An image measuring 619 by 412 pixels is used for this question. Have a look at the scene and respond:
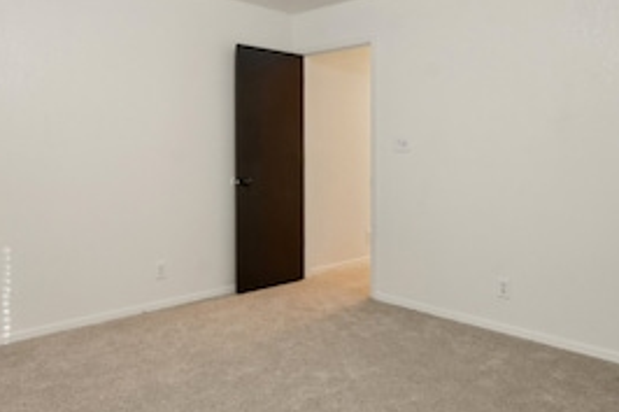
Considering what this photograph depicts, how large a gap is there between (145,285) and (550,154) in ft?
9.85

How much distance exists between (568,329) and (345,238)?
2537 mm

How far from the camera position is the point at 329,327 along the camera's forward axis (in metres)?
3.85

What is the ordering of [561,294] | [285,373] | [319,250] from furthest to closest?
1. [319,250]
2. [561,294]
3. [285,373]

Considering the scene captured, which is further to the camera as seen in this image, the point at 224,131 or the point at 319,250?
the point at 319,250

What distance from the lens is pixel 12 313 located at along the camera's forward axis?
338 cm

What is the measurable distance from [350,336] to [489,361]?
86cm

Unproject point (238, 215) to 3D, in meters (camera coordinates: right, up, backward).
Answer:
(-0.64, -0.06, -4.57)

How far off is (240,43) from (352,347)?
270 centimetres

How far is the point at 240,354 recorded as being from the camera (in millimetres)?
3302

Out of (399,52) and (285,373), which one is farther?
(399,52)

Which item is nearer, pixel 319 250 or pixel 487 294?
pixel 487 294

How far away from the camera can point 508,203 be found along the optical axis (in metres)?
3.78

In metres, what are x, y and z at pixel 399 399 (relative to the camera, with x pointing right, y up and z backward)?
(0.42, -0.94, -2.82)

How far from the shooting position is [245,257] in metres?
4.61

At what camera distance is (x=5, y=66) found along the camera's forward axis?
3205 millimetres

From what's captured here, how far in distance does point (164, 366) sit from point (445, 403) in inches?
60.0

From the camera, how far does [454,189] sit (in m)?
4.05

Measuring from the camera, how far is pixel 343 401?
277 cm

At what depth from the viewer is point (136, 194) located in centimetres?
396

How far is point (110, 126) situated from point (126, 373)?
1754mm

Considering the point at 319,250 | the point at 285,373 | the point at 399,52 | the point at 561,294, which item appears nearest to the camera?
the point at 285,373

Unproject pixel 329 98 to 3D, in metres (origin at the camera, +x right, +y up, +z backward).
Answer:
(0.17, 1.13, -5.46)
